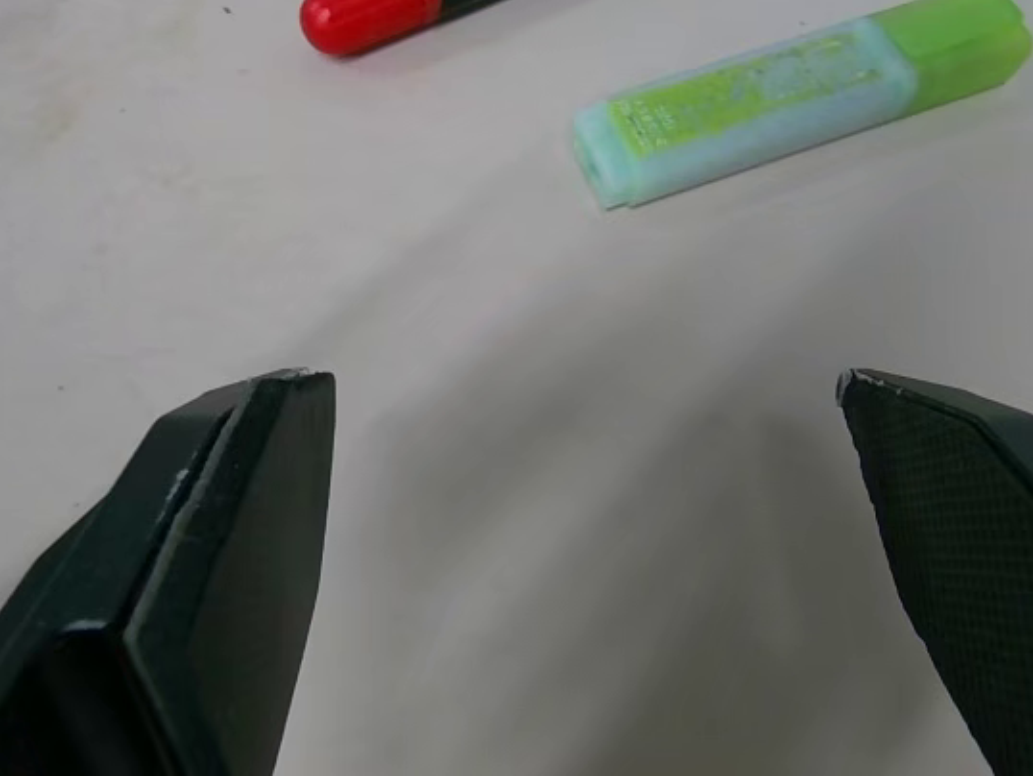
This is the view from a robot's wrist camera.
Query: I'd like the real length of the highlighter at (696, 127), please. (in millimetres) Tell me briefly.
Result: 101 mm end to end.
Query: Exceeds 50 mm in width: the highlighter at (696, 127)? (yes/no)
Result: No.
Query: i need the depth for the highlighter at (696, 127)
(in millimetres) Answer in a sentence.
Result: That's 151 mm.
